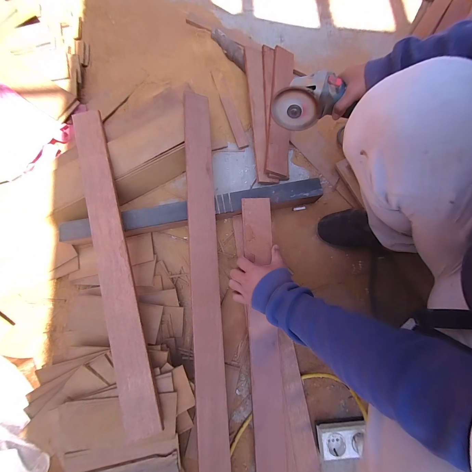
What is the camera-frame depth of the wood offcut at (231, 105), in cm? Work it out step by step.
Opposite edges: (216, 70), (244, 148)
Real size parallel to the image plane ≈ 24.0 cm
Apparent size = √((244 − 216)² + (148 − 70)²) = 83 px
Focal length ≈ 230 px
Distance from the camera = focal length × real size ÷ apparent size = 230 × 24.0 ÷ 83 = 66.5 cm
